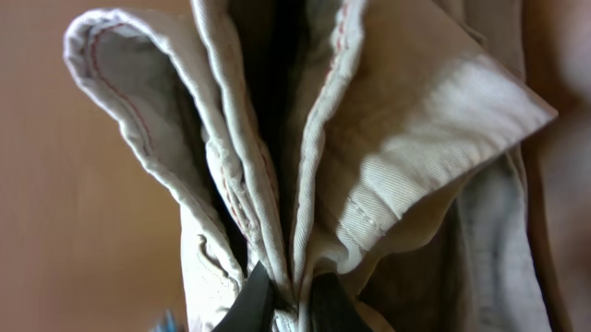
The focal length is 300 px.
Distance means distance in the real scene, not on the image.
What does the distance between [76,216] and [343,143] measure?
40.6 centimetres

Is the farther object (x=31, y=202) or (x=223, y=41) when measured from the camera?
(x=31, y=202)

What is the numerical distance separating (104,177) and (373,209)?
363 mm

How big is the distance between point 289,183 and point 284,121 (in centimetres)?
2.2

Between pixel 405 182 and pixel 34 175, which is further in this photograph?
pixel 34 175

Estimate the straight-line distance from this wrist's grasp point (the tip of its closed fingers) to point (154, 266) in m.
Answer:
0.522

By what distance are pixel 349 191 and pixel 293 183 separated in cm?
1.6

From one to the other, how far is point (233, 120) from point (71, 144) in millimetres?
312

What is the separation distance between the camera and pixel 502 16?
0.372ft

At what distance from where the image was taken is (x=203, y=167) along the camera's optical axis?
0.329 ft

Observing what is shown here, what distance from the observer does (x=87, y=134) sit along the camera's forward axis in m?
0.305

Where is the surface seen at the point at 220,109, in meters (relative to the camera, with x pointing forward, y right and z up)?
(0.077, -0.019, 0.014)

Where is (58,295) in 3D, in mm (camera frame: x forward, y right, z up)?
(454, -359, -201)

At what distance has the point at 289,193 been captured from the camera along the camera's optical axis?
8.5cm

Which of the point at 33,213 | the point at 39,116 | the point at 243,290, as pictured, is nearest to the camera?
the point at 243,290

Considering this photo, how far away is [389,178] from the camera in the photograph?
8.3cm

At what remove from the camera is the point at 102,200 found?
373 mm

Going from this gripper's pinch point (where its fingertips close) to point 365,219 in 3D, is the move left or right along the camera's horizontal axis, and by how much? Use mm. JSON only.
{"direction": "right", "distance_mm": 20}

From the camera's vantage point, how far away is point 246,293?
0.068m

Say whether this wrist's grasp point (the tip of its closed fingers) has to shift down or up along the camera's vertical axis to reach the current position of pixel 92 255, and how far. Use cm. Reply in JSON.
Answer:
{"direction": "down", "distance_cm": 9.8}

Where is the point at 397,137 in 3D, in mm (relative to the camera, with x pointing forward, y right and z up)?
(84, 29, 8)

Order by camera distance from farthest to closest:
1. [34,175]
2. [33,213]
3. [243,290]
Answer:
[33,213] → [34,175] → [243,290]

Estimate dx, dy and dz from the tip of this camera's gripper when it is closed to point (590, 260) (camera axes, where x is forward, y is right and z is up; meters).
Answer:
(0.008, 0.103, 0.002)

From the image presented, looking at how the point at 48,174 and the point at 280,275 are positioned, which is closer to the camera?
the point at 280,275

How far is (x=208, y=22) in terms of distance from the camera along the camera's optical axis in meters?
0.072

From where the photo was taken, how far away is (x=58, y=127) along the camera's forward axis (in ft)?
0.940
